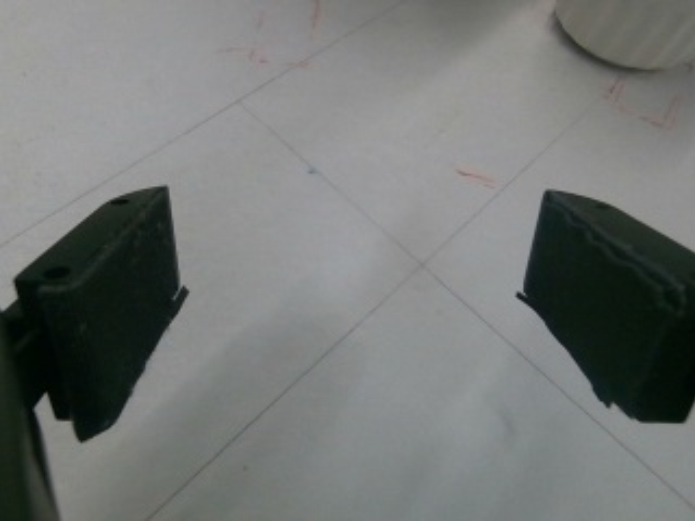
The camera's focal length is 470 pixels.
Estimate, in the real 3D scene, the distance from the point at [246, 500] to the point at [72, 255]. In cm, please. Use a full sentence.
Going straight from the point at [246, 500] to the point at [72, 255] covers 7.7 cm.

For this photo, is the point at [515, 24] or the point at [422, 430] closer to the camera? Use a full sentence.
For the point at [515, 24] versus the point at [422, 430], closer to the camera is the point at [422, 430].

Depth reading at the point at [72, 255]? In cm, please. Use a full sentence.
The distance between the lens and the point at [72, 255] is 7.5 cm.

